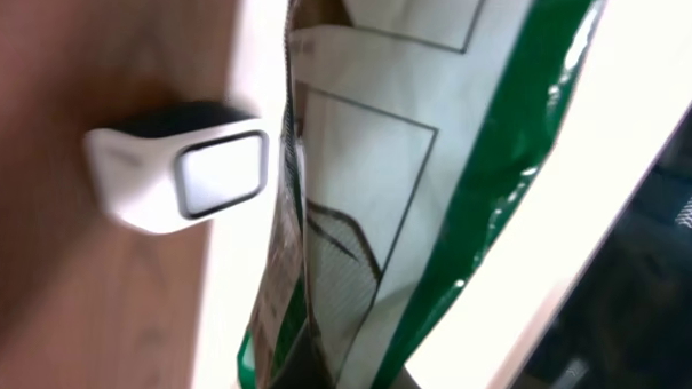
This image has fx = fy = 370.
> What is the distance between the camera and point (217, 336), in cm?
52.4 cm
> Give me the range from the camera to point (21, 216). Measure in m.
0.249 m
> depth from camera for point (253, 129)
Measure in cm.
30.9 cm
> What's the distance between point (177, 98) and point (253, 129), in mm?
86 mm
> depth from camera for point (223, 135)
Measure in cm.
29.1 cm
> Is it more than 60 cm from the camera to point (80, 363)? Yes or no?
no
